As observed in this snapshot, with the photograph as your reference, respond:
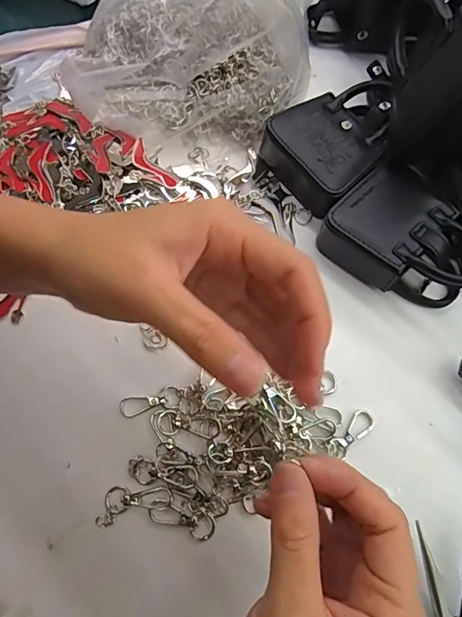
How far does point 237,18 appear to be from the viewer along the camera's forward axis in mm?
357

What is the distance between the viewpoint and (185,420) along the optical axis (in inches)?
10.92

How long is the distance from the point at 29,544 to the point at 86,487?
0.04 m

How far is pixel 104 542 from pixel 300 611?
0.471 feet

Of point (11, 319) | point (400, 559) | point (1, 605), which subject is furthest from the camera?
point (11, 319)

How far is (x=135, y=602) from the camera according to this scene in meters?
0.25

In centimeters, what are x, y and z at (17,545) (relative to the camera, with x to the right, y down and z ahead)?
(-12.5, 13.8, 25.3)

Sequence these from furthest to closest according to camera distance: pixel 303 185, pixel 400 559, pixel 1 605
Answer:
pixel 303 185 → pixel 1 605 → pixel 400 559

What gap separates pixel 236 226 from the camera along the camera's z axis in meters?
0.18

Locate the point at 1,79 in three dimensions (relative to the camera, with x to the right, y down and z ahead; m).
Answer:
(-0.187, -0.186, 0.356)

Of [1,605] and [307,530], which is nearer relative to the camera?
[307,530]

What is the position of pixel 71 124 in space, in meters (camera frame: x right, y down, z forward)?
(-0.124, -0.143, 0.342)

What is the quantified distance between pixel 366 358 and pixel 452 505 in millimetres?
101

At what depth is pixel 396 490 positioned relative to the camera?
0.28 meters

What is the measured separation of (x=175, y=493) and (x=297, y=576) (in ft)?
0.39

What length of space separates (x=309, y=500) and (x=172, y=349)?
0.14m

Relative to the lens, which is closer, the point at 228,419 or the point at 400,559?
the point at 400,559

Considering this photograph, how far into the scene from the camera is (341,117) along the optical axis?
0.33 metres

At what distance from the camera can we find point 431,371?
30.2cm

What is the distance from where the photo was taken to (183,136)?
347 millimetres

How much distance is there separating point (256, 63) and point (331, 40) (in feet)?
0.26

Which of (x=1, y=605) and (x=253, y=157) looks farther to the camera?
(x=253, y=157)

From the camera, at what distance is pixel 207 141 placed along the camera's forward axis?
0.35 metres
